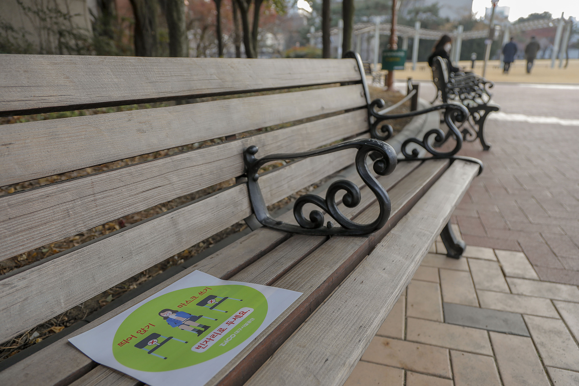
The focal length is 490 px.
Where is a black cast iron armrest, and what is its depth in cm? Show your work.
Position in the image: (330, 193)
Endpoints: (250, 201), (393, 170)
Size in the image = sqrt((393 - 250)^2 + (201 - 170)^2) = 146 px
True size: about 30.1 cm
Depth = focal length * true size / size in the image = 490 * 30.1 / 146 = 101.0 cm
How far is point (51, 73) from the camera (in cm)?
79.6
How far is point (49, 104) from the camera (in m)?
0.793
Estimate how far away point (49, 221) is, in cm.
78.6
